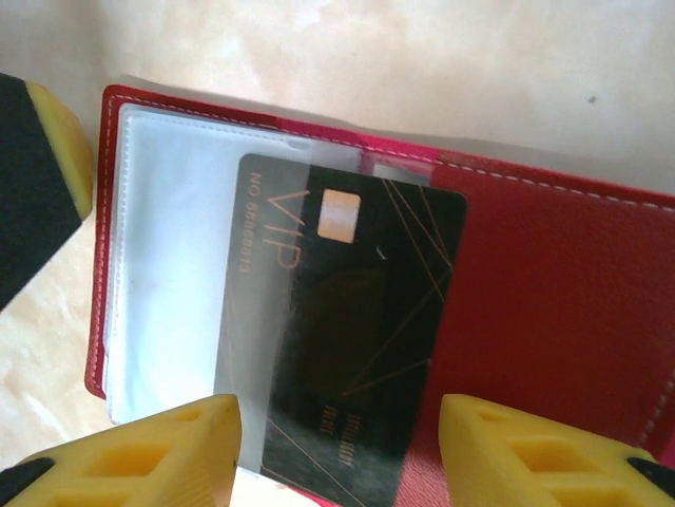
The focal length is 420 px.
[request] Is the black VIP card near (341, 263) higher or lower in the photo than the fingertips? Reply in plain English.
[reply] The black VIP card near (341, 263) is higher in the photo.
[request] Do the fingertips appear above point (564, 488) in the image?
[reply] Yep.
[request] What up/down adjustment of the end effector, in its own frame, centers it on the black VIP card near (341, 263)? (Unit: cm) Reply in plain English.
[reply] For the arm to point straight at the black VIP card near (341, 263), its up/down shift in the gripper's frame is 2.9 cm up.
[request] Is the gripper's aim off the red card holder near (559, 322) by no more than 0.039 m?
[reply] nope
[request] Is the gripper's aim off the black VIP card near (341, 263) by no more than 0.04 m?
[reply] yep
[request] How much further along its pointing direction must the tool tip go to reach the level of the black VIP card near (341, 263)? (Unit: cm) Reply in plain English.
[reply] The remaining forward travel before the fingers are even with the black VIP card near (341, 263) is 1.8 cm.
